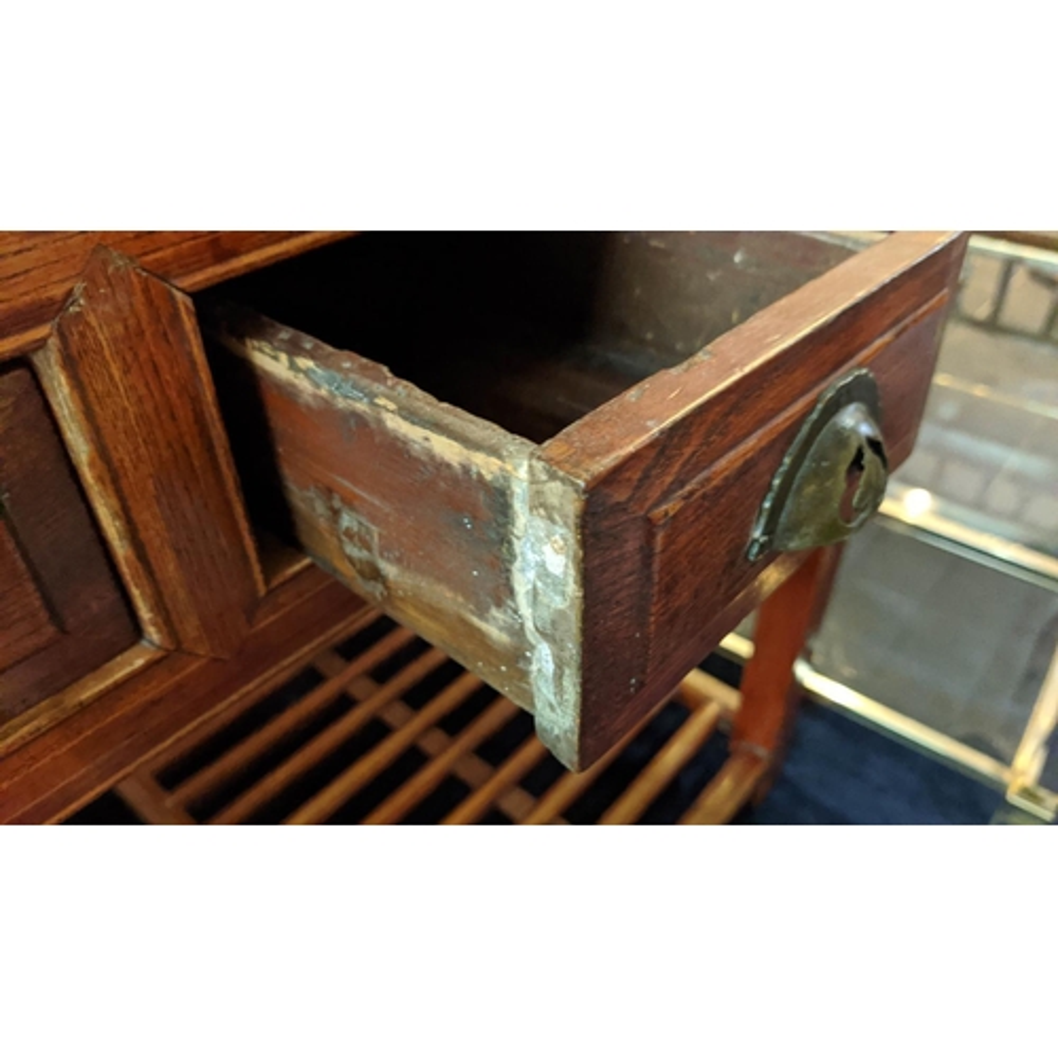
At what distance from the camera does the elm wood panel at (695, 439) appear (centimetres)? Roughly 54.5 cm from the viewpoint.
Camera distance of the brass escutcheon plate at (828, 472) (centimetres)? 61.9 cm or so.
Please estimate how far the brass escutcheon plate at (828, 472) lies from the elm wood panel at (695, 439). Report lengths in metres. 0.098 m
